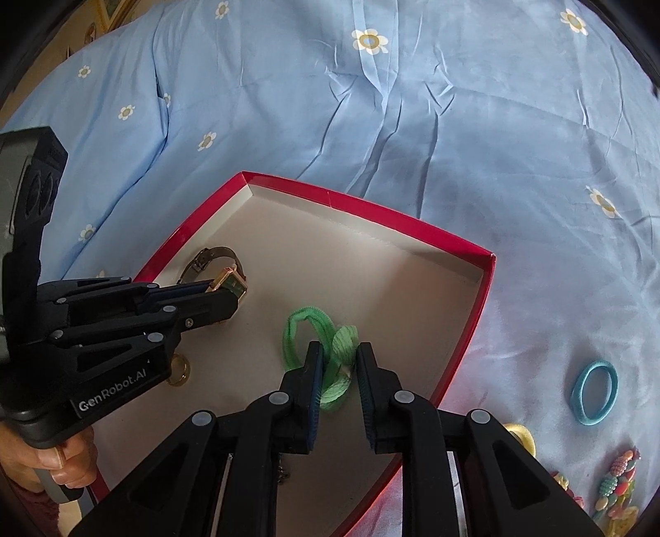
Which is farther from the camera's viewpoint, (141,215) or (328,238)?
(141,215)

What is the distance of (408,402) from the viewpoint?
7.5 centimetres

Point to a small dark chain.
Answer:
(283, 475)

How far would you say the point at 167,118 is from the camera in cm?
43.5

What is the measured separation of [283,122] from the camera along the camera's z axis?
0.304m

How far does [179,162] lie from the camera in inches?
14.66

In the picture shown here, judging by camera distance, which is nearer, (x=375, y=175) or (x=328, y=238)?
(x=328, y=238)

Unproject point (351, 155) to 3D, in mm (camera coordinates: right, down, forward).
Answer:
(18, -140, 255)

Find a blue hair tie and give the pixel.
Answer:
(594, 399)

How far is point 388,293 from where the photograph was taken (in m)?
0.145

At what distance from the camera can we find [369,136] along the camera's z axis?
0.258 m

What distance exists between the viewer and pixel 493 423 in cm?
6.1

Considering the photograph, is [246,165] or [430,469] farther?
[246,165]

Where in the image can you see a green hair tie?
(330, 343)

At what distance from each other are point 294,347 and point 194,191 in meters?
0.278

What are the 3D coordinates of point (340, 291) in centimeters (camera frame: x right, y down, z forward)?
(0.3, 0.5, 15.2)

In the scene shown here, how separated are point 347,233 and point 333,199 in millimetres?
25

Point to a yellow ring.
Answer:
(524, 440)

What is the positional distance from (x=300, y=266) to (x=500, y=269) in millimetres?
133

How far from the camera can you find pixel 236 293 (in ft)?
0.516

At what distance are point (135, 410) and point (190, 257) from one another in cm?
13.4
